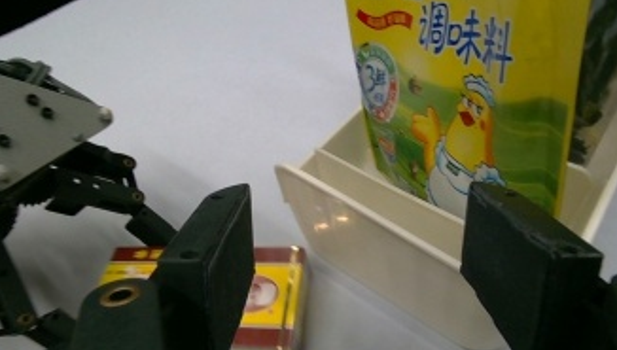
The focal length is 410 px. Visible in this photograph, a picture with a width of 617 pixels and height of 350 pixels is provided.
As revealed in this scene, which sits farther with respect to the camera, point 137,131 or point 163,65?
point 163,65

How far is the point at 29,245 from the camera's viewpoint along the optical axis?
305 millimetres

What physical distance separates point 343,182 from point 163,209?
0.149m

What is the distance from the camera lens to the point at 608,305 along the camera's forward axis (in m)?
0.063

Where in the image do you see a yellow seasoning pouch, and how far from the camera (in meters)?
(474, 70), 0.151 meters

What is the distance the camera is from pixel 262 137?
344 millimetres

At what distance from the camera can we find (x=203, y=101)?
392mm

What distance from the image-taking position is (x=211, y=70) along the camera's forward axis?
426 millimetres

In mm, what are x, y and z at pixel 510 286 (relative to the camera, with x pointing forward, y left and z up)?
(78, -39, -22)

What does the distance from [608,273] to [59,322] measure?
0.287m

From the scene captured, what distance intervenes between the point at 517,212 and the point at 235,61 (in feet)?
1.276

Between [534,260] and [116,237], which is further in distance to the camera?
[116,237]

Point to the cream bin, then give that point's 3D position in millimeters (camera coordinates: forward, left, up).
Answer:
[379, 231], at (162, -28, -23)

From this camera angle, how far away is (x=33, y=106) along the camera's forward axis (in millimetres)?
173

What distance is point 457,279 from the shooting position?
14.2cm

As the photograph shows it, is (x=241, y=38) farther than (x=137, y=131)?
Yes

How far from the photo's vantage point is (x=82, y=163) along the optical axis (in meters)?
0.241

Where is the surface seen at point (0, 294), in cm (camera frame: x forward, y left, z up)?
(19.2, 14.1, -5.5)

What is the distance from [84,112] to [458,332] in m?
0.197
